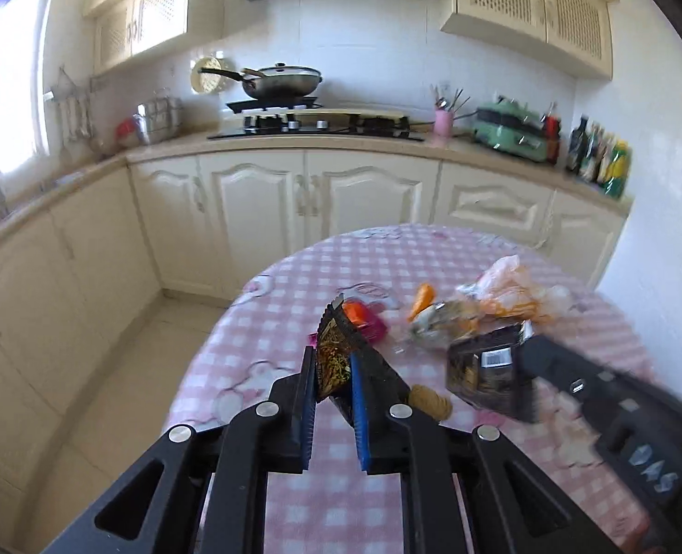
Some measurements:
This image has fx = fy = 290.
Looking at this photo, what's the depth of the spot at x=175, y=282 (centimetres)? 124.9
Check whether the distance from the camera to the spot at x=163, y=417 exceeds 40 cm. Yes
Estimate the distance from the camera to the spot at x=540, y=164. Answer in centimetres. 82.2
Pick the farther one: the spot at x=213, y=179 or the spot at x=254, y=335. spot at x=213, y=179
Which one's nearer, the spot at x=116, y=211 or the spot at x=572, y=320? spot at x=572, y=320
